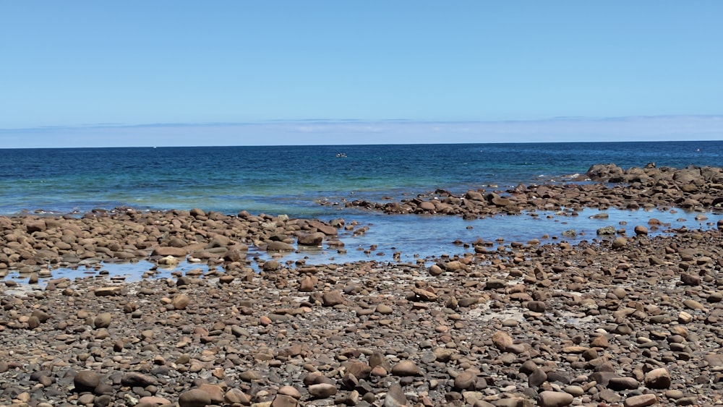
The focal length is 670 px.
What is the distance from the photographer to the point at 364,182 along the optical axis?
44.3m

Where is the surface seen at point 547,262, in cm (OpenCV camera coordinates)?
(391, 123, 1404)

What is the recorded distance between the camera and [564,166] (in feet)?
211

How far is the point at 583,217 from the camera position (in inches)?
921

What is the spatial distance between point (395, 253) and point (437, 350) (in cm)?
794

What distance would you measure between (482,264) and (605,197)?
58.7ft

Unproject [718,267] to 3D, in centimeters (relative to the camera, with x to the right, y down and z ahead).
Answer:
(680, 121, 1274)

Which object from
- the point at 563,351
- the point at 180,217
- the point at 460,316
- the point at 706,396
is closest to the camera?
the point at 706,396

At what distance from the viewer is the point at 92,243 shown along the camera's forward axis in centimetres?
1622

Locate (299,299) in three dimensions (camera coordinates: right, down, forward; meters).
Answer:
(-0.99, 1.54, 10.72)

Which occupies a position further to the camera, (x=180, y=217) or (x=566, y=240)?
(x=180, y=217)

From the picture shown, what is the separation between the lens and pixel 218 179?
47781mm

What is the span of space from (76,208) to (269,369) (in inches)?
914

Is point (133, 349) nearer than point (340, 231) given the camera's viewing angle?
Yes

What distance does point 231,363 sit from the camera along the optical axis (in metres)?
7.46

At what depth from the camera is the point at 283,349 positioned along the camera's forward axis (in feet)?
26.1

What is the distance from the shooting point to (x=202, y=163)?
79875mm

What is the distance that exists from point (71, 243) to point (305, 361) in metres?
10.6

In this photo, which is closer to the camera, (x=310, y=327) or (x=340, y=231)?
(x=310, y=327)

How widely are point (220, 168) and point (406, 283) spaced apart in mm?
55147

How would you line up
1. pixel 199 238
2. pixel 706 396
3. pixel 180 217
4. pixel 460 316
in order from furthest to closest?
pixel 180 217 > pixel 199 238 > pixel 460 316 > pixel 706 396

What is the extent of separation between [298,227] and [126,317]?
35.0 ft

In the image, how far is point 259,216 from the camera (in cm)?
2244
